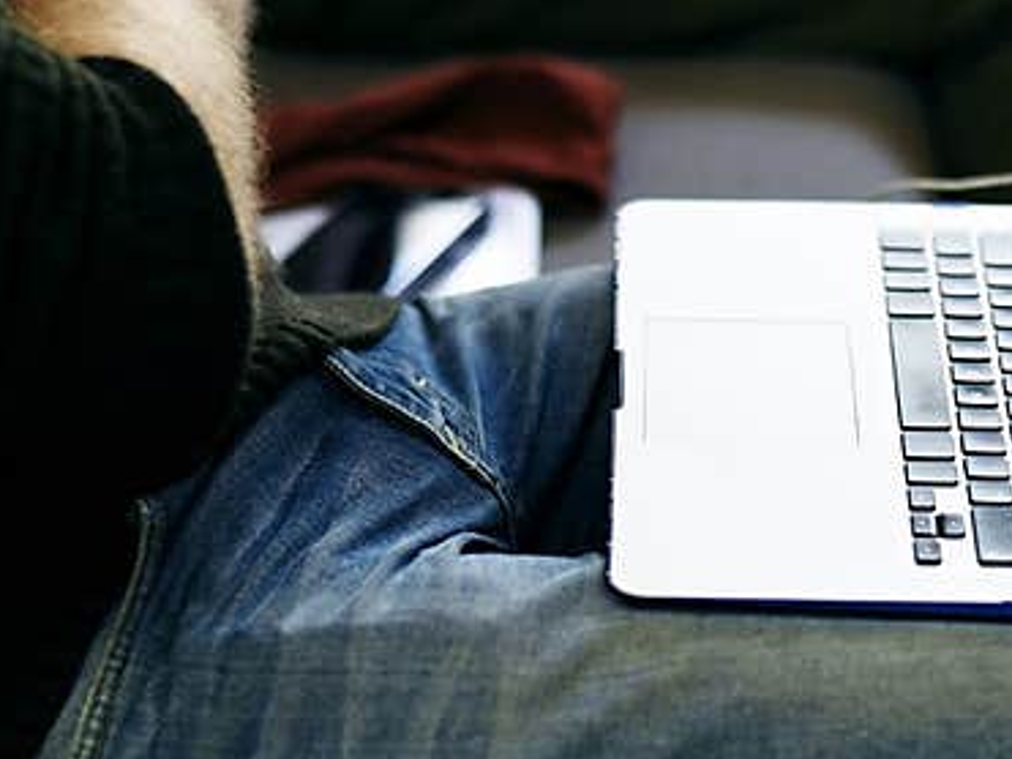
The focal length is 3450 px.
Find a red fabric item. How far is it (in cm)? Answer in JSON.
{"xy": [454, 135], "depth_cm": 160.9}
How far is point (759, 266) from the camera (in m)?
1.288
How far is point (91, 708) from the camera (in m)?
1.111
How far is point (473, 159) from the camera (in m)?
1.574
